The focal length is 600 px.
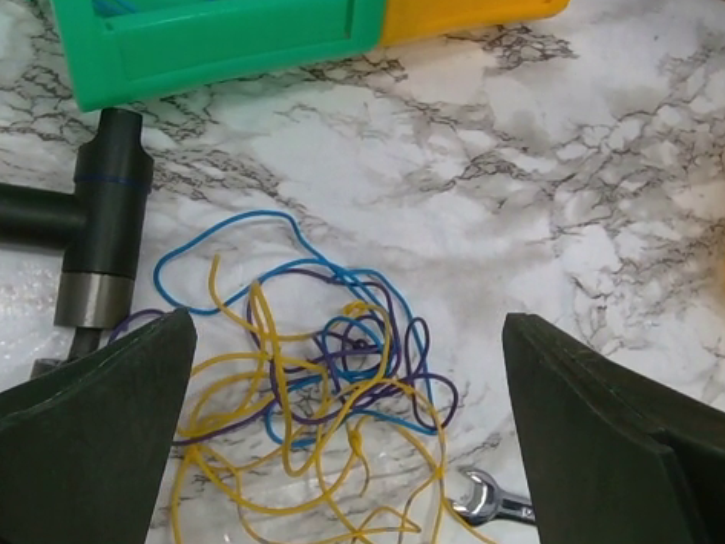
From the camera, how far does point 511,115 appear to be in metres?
0.317

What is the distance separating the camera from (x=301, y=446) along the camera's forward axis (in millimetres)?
244

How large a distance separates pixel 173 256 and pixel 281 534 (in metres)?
0.115

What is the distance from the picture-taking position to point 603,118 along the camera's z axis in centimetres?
34.9

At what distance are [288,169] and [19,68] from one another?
0.105 meters

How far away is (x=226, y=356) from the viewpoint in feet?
0.735

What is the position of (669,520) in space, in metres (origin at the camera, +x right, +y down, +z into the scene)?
(0.035, 0.028, 0.068)

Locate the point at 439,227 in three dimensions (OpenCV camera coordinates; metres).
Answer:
(0.037, -0.021, 0.287)

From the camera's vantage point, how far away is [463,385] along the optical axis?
0.925ft

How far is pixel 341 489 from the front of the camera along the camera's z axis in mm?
249

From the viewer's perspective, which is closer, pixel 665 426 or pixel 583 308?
pixel 665 426

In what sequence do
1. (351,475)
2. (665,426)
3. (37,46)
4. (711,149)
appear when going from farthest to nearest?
(711,149)
(351,475)
(37,46)
(665,426)

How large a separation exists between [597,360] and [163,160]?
0.184 meters

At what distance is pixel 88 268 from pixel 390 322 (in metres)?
0.124

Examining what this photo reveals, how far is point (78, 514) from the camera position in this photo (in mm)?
92

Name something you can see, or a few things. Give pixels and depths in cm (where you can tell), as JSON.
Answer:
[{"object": "worktop", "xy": [544, 186], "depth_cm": 32.1}, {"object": "wrench", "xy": [486, 498], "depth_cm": 27.6}, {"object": "cables", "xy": [284, 469]}]

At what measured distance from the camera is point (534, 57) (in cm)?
33.0

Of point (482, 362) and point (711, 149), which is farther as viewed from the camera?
point (711, 149)
